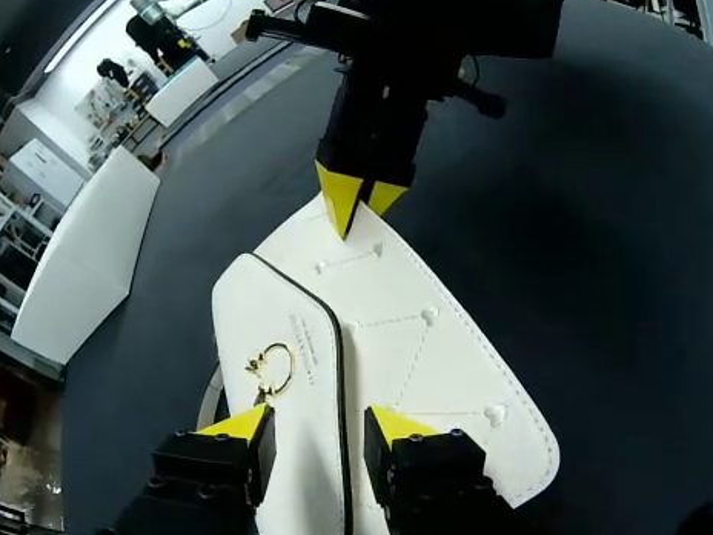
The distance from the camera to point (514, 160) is 231mm.
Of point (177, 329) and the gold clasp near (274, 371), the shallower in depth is the gold clasp near (274, 371).
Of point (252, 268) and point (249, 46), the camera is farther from point (249, 46).
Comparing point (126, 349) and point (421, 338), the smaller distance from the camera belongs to point (421, 338).
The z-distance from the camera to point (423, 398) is 119mm.
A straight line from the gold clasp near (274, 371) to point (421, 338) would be 74mm long.
